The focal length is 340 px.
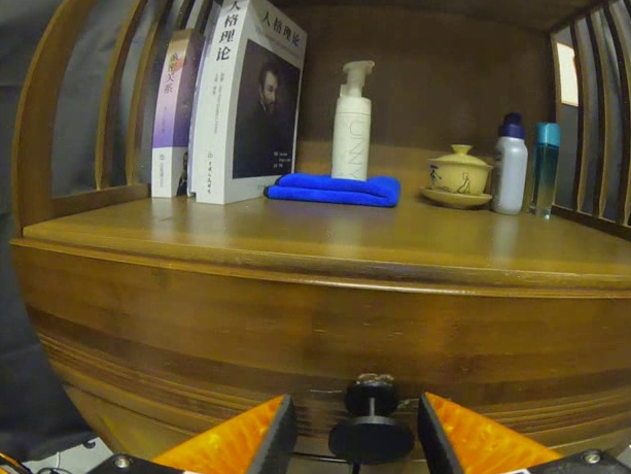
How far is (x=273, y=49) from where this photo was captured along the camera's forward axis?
12.84 inches

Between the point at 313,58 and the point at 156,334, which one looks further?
the point at 313,58

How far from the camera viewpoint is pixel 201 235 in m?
0.19

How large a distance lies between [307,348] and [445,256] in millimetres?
87

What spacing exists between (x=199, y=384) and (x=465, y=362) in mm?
145

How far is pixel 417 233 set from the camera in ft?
0.70

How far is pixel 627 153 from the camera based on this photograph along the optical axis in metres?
0.23

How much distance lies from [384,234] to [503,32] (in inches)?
19.07

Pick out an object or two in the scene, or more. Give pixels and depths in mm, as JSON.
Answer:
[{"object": "pump bottle", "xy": [351, 124], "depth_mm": 369}, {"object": "blue cloth", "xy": [335, 190], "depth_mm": 345}, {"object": "drawer knob", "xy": [371, 421], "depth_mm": 108}, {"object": "table", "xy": [345, 246], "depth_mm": 172}, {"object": "lidded cup", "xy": [458, 175], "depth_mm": 341}]

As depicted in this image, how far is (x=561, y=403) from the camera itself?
13.8cm

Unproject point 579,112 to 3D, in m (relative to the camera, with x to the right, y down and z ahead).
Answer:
(0.339, -0.200, 0.316)

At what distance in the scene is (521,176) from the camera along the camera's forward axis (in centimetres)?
32.6

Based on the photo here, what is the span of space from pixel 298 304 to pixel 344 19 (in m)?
0.51

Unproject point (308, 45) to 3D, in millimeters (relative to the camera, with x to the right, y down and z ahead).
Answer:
(-21, -338, 443)

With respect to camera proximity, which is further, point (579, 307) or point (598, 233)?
point (598, 233)

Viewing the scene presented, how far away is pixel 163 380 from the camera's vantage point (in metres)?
0.17

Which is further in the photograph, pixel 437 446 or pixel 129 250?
pixel 129 250

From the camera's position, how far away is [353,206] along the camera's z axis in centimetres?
33.0
